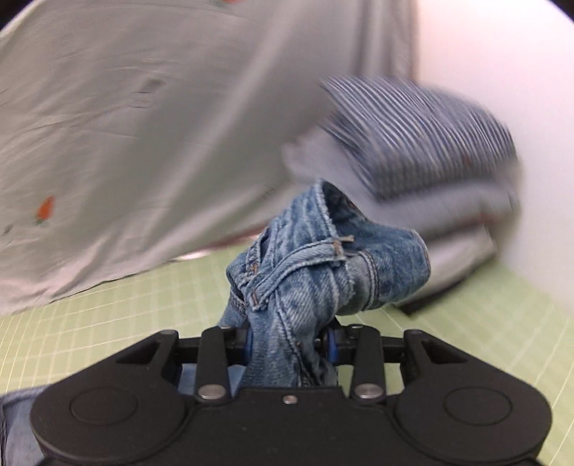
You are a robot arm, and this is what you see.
I'm trying to figure out how much farther back the surface at <266, 201> is than the jeans near <323, 265>. Any idea, in inches?
Answer: 16.5 inches
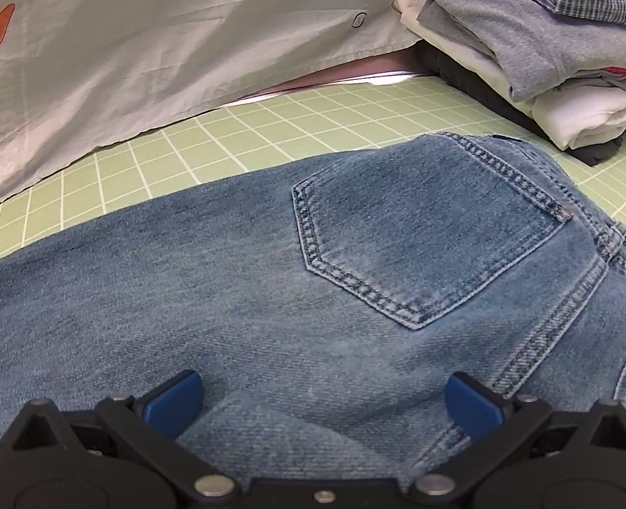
I'm trying to figure out how much farther back the white sheet near <142, 34> is than the surface at <180, 230>. Any idea, in inches?
Answer: 4.6 inches
